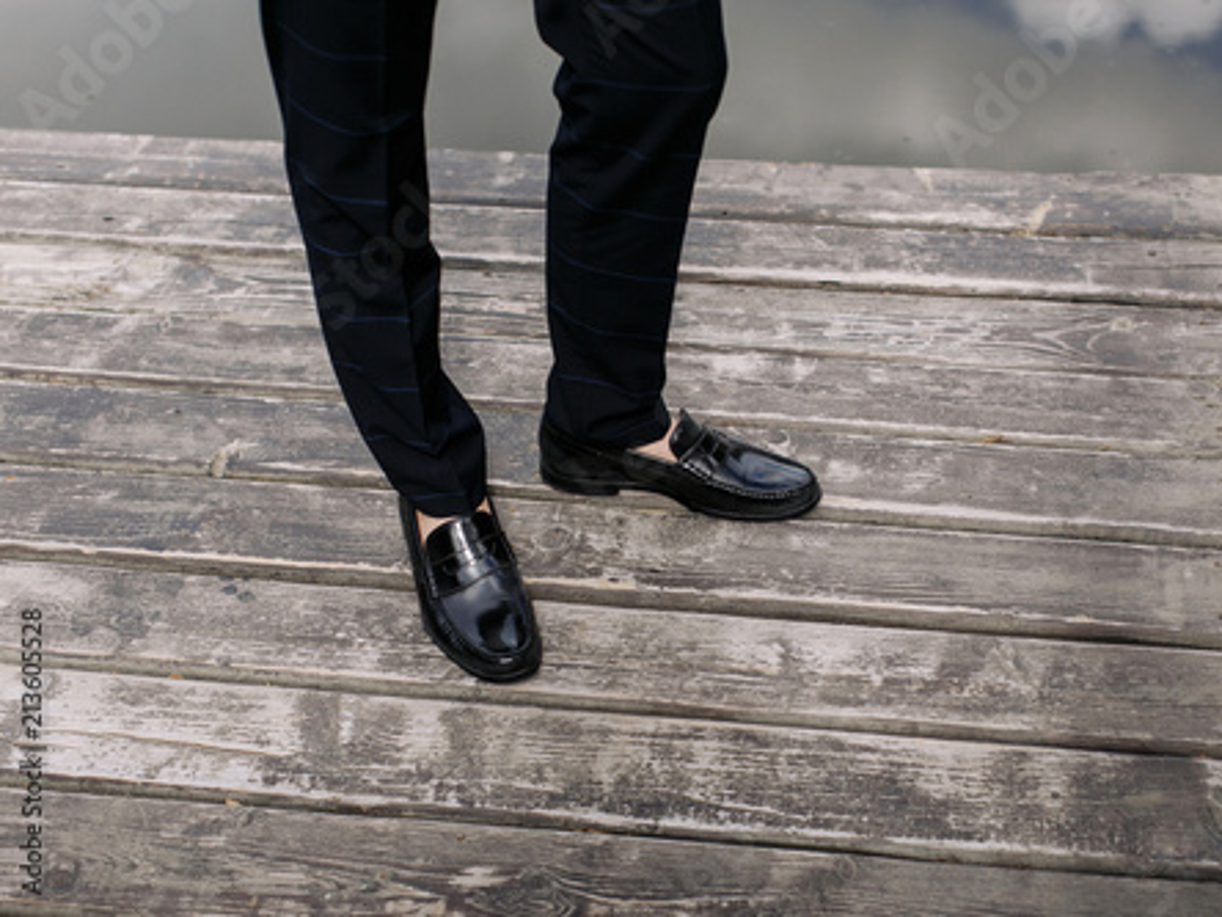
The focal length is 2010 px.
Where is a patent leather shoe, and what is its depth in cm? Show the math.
Location: (689, 475)
Edge pixels: (540, 455), (821, 488)
Size in pixels = √((821 − 540)² + (488 − 455)²) = 283 px
Actual size ≈ 27.8 cm
Distance from the camera = focal length × actual size / size in pixels = 2010 × 27.8 / 283 = 197.4 cm
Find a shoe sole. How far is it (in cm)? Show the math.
Location: (664, 491)
Edge pixels: (540, 477), (810, 510)
Size in pixels = √((810 − 540)² + (510 − 477)²) = 272 px
Actual size ≈ 27.2 cm
Distance from the camera = focal length × actual size / size in pixels = 2010 × 27.2 / 272 = 201.0 cm
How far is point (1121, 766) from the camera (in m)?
1.77
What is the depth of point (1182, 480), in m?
2.02
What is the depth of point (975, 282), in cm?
227.4
